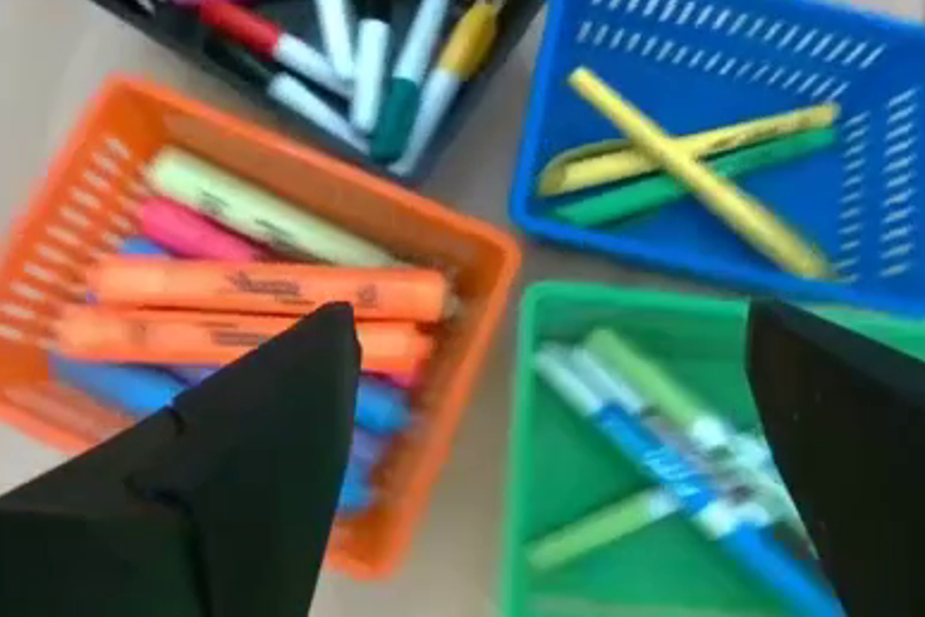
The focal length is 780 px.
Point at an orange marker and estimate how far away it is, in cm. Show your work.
Pixel: (221, 285)
Endpoints: (86, 281), (447, 296)
Size in the image = √((447 − 86)² + (296 − 281)²) = 361 px
Actual size ≈ 12.1 cm
Distance from the camera = focal length × actual size ÷ size in the image = 780 × 12.1 ÷ 361 = 26.1 cm
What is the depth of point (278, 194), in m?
0.281
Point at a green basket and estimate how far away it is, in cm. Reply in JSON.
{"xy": [656, 577], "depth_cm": 28.0}
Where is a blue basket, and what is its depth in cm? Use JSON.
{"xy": [720, 51], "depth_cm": 32.3}
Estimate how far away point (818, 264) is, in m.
0.305
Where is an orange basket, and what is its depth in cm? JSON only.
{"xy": [142, 118], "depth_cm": 26.8}
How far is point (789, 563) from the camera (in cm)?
25.9
